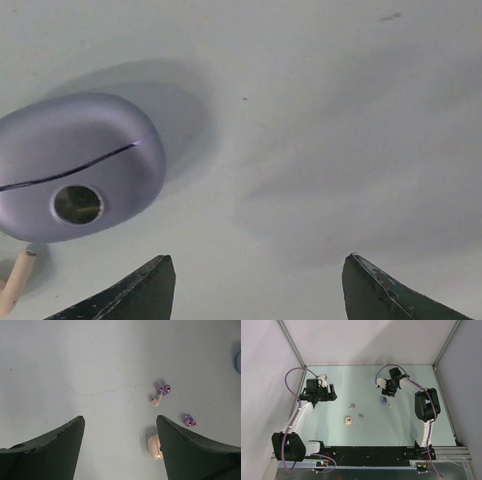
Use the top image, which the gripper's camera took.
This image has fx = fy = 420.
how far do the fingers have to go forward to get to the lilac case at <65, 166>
About 0.014 meters.
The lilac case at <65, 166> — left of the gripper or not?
Yes.
